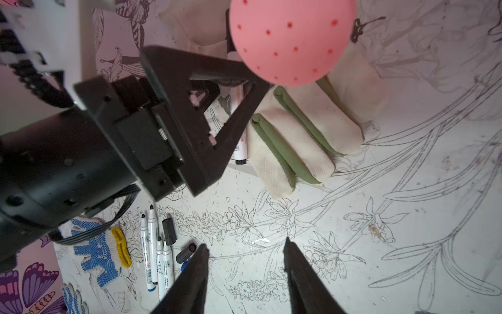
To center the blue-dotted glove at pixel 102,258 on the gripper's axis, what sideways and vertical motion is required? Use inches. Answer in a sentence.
Aligning the claw with the blue-dotted glove at pixel 102,258 in gripper coordinates takes 12 inches to the left and 10 inches down.
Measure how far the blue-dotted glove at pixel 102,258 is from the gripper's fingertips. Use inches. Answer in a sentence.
The straight-line distance between the gripper tips and the blue-dotted glove at pixel 102,258 is 17 inches.
